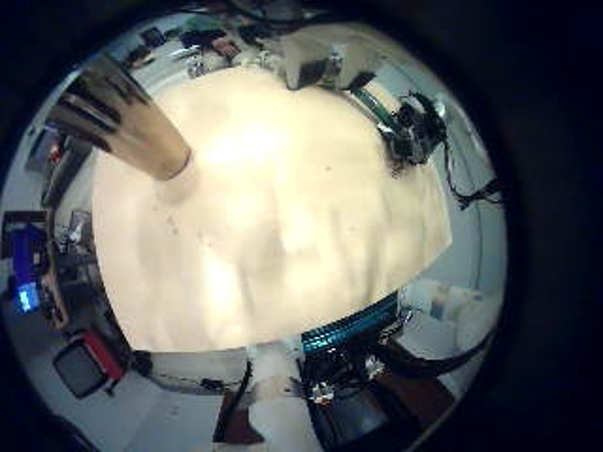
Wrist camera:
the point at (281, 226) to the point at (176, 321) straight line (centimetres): 30
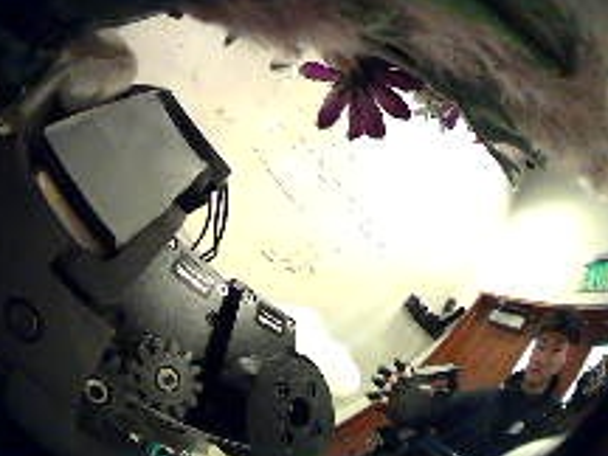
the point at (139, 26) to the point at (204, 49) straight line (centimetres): 88
